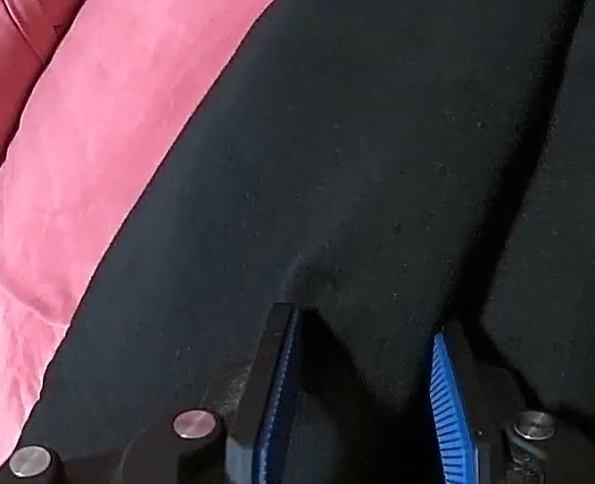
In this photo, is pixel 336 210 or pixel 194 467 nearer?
pixel 194 467

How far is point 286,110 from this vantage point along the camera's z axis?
6.12 inches

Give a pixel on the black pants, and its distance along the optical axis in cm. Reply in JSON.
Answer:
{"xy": [454, 87], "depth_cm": 12.1}

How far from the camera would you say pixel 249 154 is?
16.1 cm

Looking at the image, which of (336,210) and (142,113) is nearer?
(336,210)

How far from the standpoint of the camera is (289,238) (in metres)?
0.142

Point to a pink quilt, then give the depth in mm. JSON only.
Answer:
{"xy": [7, 17], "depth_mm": 570}

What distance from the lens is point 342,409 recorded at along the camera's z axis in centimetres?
11.6

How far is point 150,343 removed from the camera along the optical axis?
17.5cm

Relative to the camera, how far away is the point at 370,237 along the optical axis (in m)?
0.123

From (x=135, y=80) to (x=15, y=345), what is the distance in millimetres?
225

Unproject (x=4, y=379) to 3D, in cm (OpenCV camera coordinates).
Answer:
(-24.5, 12.0, 40.2)

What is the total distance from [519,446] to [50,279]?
0.351 metres

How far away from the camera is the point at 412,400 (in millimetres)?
110

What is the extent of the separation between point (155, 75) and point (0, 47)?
0.409 meters

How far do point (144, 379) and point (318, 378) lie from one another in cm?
7.7

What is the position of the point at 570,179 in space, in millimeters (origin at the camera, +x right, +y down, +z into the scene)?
(57, -12, 106)

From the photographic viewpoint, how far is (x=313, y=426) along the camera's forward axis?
119 millimetres

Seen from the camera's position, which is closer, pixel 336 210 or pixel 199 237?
pixel 336 210
